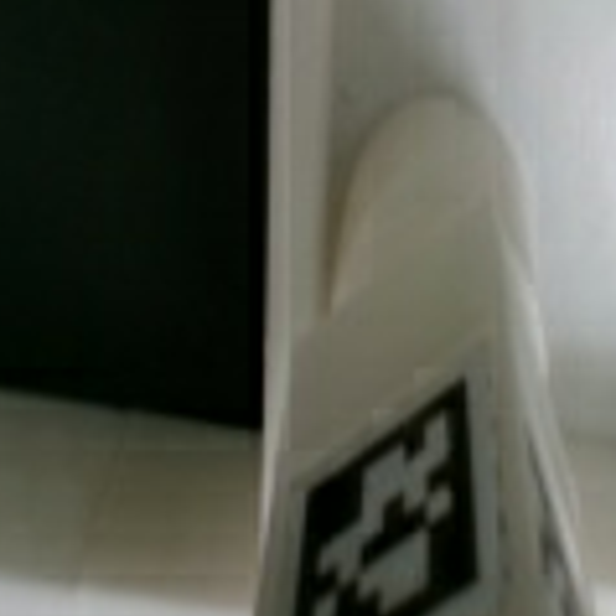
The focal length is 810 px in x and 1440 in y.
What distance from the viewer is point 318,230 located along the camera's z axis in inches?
5.33

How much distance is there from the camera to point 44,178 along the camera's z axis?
5.99 inches

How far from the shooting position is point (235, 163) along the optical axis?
0.483ft

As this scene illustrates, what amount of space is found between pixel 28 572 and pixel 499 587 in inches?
4.06

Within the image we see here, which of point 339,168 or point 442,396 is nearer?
point 442,396

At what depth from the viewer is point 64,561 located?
152 millimetres

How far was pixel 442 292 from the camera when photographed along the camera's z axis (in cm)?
10.4

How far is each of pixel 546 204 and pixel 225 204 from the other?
5.7 cm

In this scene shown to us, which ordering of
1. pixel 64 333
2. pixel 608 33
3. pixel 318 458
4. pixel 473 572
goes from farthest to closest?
pixel 64 333
pixel 608 33
pixel 318 458
pixel 473 572

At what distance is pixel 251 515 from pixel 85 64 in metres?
0.053

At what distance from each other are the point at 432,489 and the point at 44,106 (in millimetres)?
91

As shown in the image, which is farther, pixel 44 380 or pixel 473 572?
pixel 44 380

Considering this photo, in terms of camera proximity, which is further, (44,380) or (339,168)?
(44,380)

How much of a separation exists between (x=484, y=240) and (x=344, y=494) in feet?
0.094

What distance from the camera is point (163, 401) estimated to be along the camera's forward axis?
0.163 m

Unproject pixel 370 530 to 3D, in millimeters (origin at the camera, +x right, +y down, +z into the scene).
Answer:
(7, 13, 86)

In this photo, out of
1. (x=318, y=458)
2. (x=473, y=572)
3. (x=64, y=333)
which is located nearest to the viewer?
(x=473, y=572)

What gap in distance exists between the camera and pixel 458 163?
0.428 ft

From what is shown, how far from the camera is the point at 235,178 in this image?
148 mm

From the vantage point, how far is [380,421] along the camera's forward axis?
0.096 meters

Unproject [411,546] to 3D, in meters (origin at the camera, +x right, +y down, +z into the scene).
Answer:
(0.010, 0.013, 0.081)

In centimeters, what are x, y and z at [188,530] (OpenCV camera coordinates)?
(-2.1, 2.3, 15.4)

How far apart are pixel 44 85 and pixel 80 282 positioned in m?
0.021
